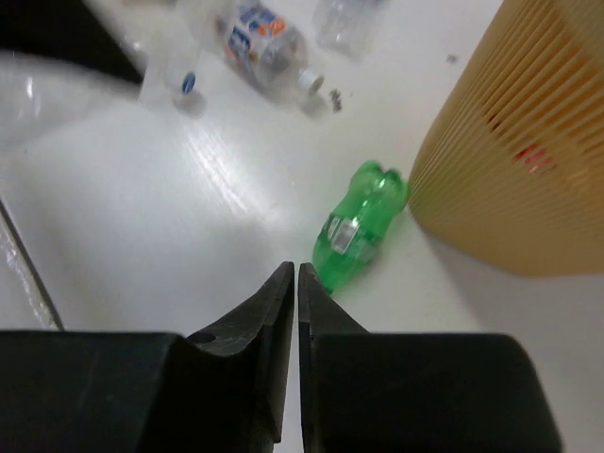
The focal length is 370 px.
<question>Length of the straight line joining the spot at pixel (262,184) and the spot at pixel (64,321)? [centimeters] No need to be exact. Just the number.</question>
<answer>25</answer>
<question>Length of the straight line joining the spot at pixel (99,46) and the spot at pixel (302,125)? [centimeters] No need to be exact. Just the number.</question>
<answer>31</answer>
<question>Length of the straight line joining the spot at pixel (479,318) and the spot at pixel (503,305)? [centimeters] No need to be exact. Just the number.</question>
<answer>3</answer>
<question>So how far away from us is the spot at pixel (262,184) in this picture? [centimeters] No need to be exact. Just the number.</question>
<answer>42</answer>
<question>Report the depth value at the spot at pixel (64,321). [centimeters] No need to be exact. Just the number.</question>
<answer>37</answer>
